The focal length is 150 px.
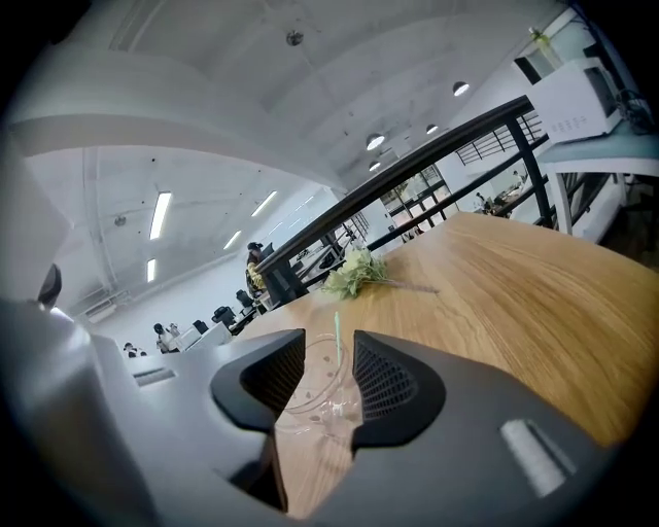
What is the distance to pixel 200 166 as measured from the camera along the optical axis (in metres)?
2.39

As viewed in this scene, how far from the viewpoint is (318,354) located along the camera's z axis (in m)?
0.29

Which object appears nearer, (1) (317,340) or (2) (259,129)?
(1) (317,340)

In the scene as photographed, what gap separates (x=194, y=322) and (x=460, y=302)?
21.112ft

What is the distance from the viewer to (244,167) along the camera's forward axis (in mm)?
3450

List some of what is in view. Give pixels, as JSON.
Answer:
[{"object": "thin spoon handle", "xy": [337, 330]}, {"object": "cup", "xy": [317, 381]}]

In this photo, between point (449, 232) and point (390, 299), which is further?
point (449, 232)

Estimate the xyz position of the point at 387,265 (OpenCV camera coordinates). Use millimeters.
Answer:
(186, 20, 476)

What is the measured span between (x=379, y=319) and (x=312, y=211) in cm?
542.9

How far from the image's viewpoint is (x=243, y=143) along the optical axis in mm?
1198

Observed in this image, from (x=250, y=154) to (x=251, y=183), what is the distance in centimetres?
352.3

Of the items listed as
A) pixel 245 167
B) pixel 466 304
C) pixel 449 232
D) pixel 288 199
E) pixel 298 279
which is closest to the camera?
pixel 466 304

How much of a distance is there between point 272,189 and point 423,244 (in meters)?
6.04

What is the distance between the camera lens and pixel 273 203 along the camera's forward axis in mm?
5685

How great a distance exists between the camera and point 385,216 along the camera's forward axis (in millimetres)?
7058

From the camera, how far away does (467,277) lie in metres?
0.21

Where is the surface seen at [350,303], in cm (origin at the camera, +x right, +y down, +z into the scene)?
(5.8, 12.0, 40.9)

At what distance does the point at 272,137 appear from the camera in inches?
73.93
